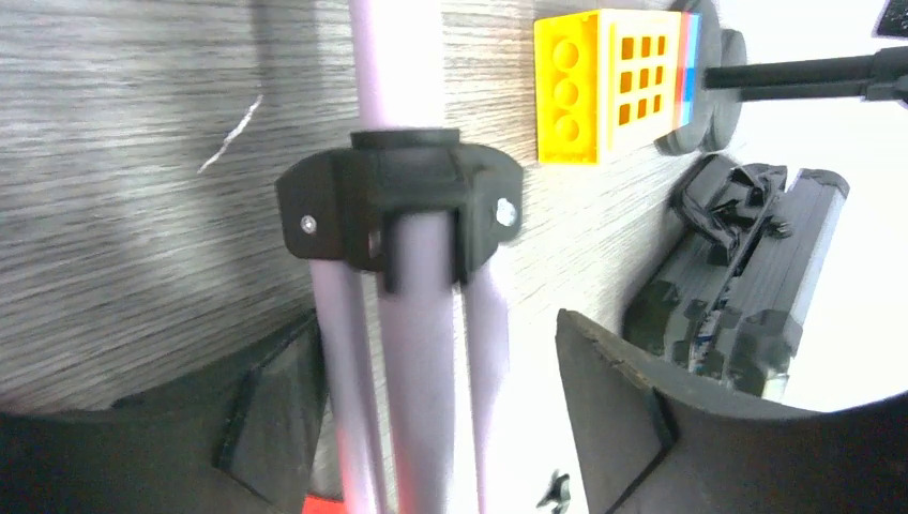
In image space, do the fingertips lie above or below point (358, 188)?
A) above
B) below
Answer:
B
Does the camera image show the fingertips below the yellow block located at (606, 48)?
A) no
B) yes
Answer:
B
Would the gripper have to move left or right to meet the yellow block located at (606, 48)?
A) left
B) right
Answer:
B
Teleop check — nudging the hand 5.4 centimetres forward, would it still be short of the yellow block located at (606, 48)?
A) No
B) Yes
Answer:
B
